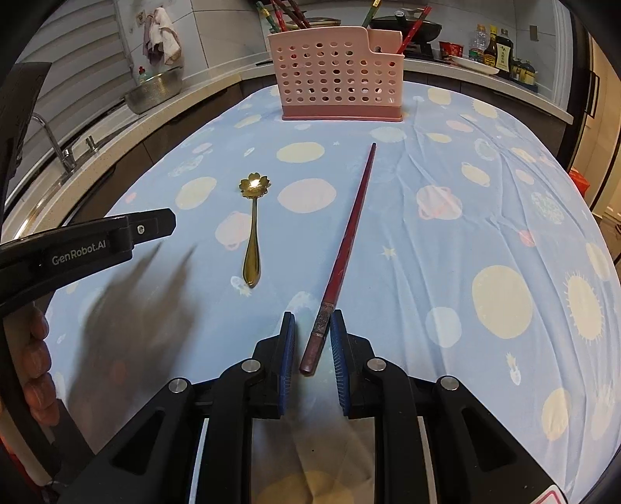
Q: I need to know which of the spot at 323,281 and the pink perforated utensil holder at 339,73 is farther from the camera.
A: The pink perforated utensil holder at 339,73
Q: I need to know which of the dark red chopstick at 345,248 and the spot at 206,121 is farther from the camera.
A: The spot at 206,121
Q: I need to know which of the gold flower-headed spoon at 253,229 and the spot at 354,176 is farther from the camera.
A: The spot at 354,176
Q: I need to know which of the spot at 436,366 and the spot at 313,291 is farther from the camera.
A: The spot at 313,291
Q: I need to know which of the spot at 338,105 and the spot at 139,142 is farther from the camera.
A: The spot at 139,142
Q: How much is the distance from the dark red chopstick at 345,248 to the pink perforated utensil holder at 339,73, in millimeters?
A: Approximately 261 mm
